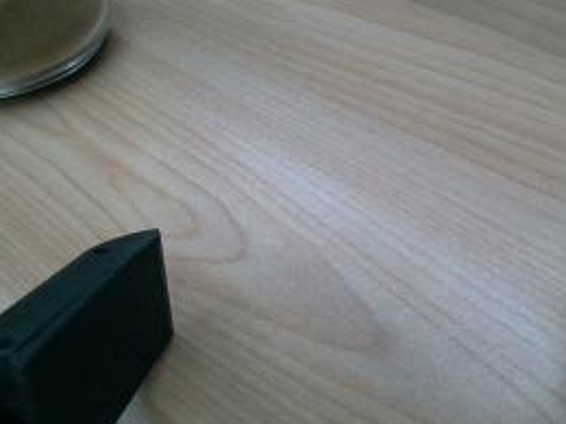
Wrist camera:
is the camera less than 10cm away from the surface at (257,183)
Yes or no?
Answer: No
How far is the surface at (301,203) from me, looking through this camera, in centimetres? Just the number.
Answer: 14.9
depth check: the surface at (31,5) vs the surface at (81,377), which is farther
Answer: surface at (31,5)
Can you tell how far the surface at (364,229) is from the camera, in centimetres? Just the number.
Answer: 14.0
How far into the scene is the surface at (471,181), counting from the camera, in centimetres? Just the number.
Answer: 14.6
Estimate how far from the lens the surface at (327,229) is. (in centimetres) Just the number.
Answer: 14.2
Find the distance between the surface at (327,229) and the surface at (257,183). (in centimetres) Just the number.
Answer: 2.9
